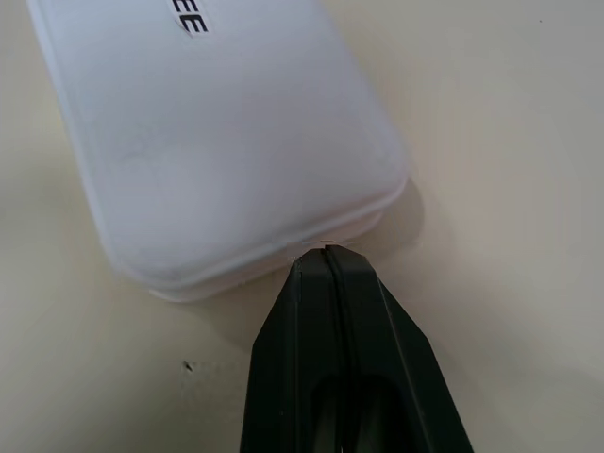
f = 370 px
What's the range from the camera to the surface at (x=117, y=129)?
Approximately 8.8 centimeters.
I'm wondering how far the surface at (x=117, y=129) is from the surface at (x=294, y=100).
Approximately 4.4 centimeters.
In this picture, how far from the camera is the surface at (x=278, y=119)?
Approximately 9.4 centimeters.
